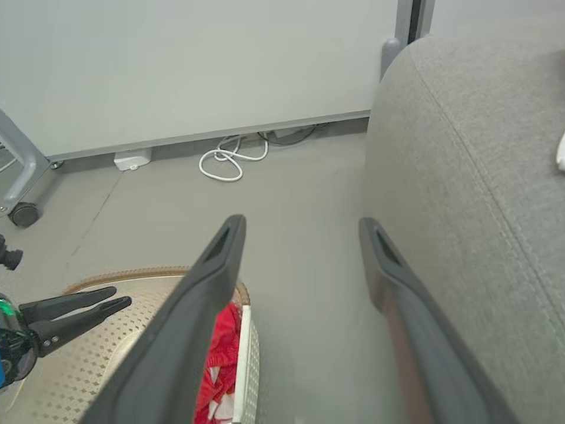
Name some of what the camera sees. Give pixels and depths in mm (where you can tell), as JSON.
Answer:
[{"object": "white cable", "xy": [226, 161]}, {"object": "seat", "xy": [518, 205], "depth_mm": 154}]

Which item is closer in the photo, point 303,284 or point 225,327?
point 225,327

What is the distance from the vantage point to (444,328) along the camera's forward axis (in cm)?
6.1

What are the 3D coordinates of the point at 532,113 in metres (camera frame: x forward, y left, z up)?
(0.183, -0.175, 0.069)

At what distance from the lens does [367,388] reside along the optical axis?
0.40 meters

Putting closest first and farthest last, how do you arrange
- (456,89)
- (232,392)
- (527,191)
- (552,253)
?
(552,253) → (527,191) → (456,89) → (232,392)

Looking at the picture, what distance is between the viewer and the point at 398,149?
287mm

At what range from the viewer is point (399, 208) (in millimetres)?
272

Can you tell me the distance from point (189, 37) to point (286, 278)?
523mm

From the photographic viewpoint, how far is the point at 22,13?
1.828ft

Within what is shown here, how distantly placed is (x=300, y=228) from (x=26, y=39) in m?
0.69

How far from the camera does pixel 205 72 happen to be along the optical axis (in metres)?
0.65

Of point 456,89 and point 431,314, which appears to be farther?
point 456,89

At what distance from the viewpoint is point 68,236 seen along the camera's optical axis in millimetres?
714

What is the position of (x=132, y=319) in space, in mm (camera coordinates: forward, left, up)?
(477, 241, -173)

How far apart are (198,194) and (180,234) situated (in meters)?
0.12

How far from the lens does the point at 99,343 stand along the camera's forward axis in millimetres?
460

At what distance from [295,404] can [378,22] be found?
2.296 feet
